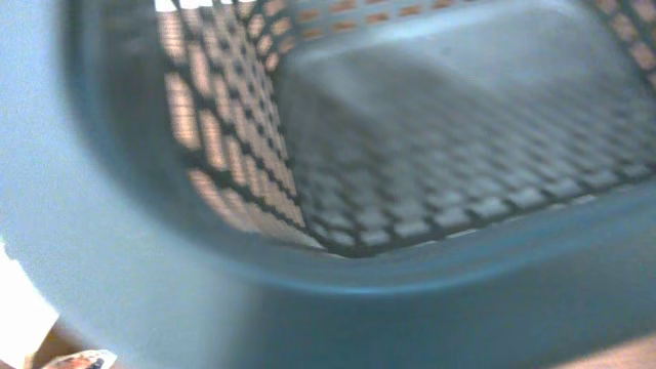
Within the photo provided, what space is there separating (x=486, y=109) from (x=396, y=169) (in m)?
0.12

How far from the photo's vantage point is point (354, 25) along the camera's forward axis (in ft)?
1.16

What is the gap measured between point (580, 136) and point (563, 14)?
5.90 inches

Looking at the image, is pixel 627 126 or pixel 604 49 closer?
pixel 627 126

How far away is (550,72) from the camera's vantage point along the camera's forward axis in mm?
346

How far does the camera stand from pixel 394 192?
31.1cm

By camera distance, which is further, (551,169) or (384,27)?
(384,27)

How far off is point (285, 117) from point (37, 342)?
0.28m

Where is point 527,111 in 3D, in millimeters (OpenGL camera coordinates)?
(198, 74, -333)

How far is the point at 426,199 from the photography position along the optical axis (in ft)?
1.01

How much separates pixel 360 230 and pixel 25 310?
282 millimetres

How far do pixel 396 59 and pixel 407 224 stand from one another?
178 mm

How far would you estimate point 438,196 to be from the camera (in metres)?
0.31

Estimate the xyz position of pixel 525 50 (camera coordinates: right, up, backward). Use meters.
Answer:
(0.210, 0.145, -0.355)

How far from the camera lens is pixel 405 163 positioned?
1.047ft

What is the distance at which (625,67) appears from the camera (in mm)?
346

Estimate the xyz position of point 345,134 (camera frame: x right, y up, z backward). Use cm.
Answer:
(1.5, 5.0, -33.1)

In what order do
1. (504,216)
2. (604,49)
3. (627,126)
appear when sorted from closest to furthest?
1. (504,216)
2. (627,126)
3. (604,49)

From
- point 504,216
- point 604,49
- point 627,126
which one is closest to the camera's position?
point 504,216

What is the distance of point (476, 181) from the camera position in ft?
1.02

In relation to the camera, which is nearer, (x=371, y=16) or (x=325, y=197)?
(x=325, y=197)

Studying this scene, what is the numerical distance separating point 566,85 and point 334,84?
0.787 feet

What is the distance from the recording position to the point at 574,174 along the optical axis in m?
0.31
